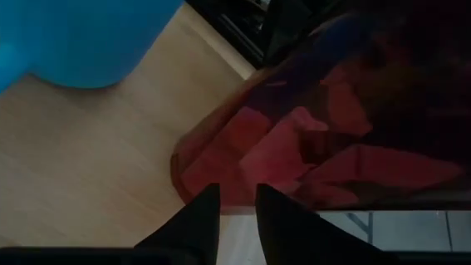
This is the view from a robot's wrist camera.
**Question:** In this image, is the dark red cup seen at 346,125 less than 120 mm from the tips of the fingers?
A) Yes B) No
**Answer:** A) Yes

